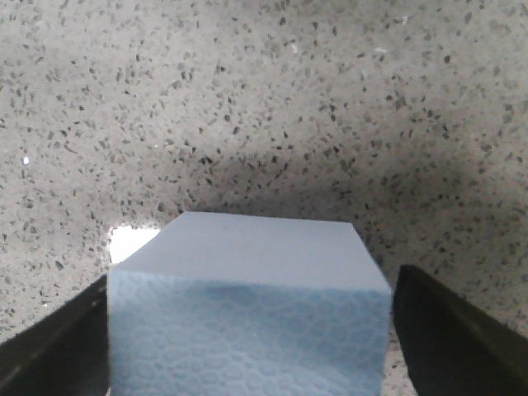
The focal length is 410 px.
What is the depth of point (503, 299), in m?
0.142
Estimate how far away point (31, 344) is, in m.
0.077
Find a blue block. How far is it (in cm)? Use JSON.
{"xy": [233, 305], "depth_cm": 8.4}
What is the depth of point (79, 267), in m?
0.152
